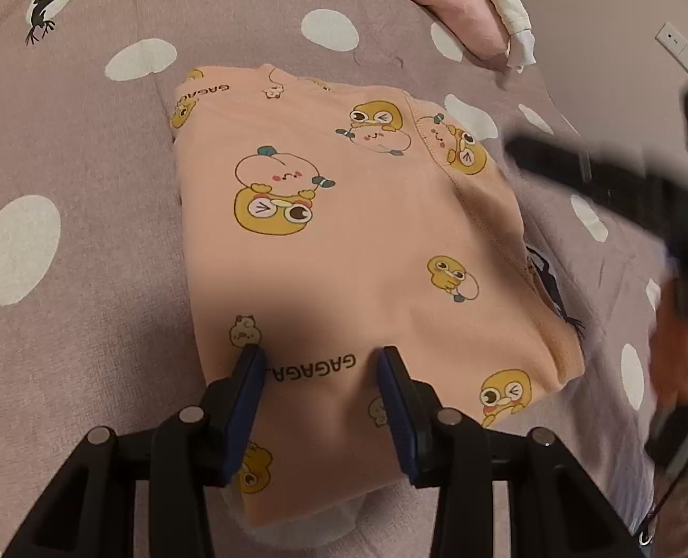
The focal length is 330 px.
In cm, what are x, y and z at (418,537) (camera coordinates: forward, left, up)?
(10.8, -3.5, -11.6)

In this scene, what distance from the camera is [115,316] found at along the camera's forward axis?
113 millimetres

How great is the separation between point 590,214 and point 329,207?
353 mm

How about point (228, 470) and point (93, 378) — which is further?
point (93, 378)

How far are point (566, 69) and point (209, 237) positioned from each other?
3.456 ft

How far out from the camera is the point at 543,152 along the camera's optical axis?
0.11 meters

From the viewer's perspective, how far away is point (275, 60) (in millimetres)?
233

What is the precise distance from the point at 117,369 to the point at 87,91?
0.721ft

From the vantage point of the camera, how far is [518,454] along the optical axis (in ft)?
0.22

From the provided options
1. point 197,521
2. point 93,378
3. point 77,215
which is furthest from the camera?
point 77,215

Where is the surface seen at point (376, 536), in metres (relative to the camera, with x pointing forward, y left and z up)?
(0.104, -0.016, -0.109)

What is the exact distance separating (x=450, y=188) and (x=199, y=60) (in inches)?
8.84

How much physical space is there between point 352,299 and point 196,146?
4.03 inches

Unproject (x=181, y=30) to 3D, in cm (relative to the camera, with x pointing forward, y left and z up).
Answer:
(20.6, 14.8, 23.2)

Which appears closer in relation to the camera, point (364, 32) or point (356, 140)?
point (356, 140)

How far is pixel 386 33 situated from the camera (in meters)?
0.30

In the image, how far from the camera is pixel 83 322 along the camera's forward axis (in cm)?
10.6

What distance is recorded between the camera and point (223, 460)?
6.5 cm

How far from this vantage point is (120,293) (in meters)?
0.12

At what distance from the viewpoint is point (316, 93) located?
7.18 inches

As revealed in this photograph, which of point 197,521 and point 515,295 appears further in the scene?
point 515,295

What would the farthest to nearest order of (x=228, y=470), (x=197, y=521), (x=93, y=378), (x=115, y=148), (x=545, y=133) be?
1. (x=545, y=133)
2. (x=115, y=148)
3. (x=93, y=378)
4. (x=228, y=470)
5. (x=197, y=521)

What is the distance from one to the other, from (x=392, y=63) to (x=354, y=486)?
0.36m
